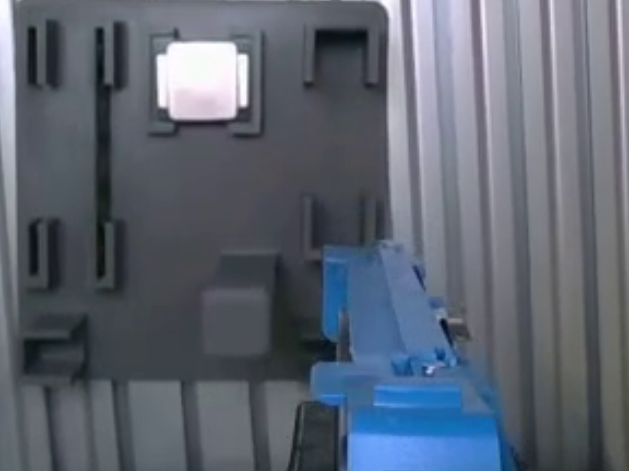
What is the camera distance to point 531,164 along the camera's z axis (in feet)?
1.633

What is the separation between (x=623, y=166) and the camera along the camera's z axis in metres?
0.501

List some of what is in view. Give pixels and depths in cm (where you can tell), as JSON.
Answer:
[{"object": "blue rail", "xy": [398, 378]}, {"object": "grey fixture plate", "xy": [147, 223], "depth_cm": 48.3}, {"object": "small square silver chip", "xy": [204, 81], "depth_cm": 46.5}]

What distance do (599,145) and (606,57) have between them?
5.1cm

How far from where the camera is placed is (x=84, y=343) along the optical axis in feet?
1.584

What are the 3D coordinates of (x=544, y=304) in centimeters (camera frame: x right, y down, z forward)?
(13.4, 4.0, 50.7)

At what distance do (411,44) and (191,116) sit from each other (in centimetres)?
13.2

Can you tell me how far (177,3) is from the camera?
0.474 m

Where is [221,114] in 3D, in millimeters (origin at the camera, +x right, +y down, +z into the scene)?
(-50, -66, 467)

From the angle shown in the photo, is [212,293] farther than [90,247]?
No

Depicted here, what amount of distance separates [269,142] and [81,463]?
0.214 meters

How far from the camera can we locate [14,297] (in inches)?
19.41

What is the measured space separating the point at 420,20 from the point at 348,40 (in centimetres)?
4.6

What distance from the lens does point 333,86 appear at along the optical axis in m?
0.478

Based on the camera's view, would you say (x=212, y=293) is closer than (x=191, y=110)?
Yes

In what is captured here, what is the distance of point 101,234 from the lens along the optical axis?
474 mm

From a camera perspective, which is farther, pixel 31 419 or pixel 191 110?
pixel 31 419

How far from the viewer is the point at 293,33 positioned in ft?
1.557
